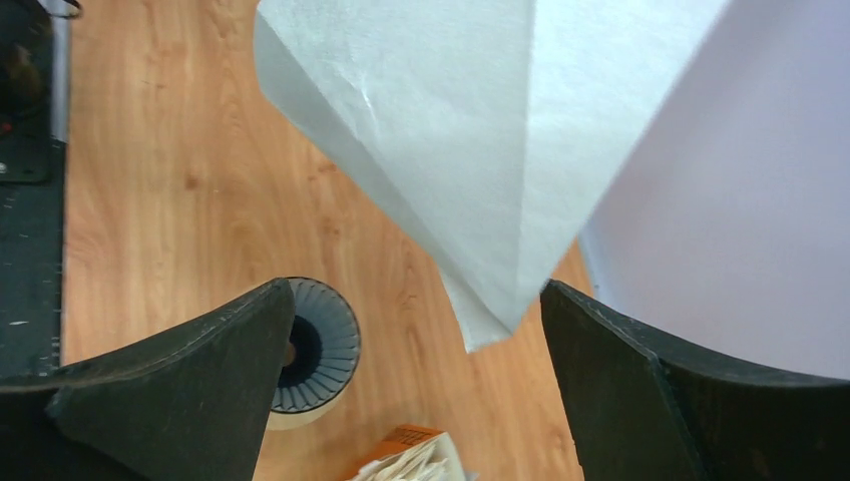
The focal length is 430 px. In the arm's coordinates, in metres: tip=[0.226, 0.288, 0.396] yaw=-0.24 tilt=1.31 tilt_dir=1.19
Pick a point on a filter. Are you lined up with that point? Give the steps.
Filter: pixel (323, 353)
Spot straight below the gripper: (403, 289)
Error right in the image ≈ 0.034 m (measured in the arm's xy plane; from this camera angle, the point appears left of the landing spot)
Error up in the image ≈ 0.008 m (measured in the arm's xy plane; from this camera angle, the point appears below the landing spot)
Image right, in the arm's axes = (cos(yaw), sin(yaw)) = (cos(-0.24), sin(-0.24)) = (0.971, -0.238)
Image up, in the arm's axes = (-sin(yaw), cos(yaw)) = (0.238, 0.971)
Move = error right * image right + error up * image up = 0.034 * (0.971, -0.238) + 0.008 * (0.238, 0.971) = (0.035, 0.000) m
Target = tip + move = (0.226, 0.288) + (0.035, 0.000) = (0.261, 0.288) m
Distance to move = sqrt(0.035^2 + 0.000^2) = 0.035 m
Lined up (within 0.02 m)? 0.035 >= 0.02, so no
